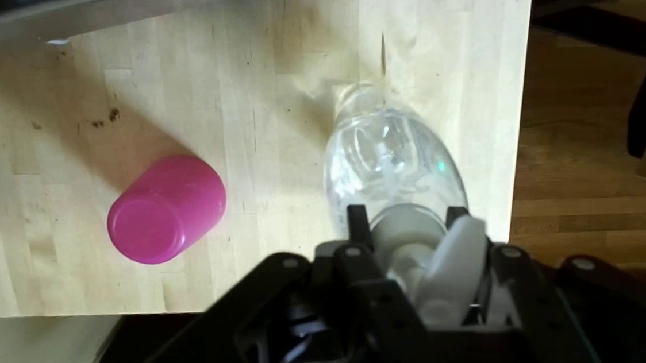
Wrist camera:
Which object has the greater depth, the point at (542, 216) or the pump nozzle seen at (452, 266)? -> the point at (542, 216)
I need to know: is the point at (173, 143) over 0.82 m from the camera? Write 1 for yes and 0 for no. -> 0
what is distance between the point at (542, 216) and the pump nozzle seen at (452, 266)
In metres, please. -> roughly 1.395 m
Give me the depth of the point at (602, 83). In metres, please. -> roughly 1.233 m
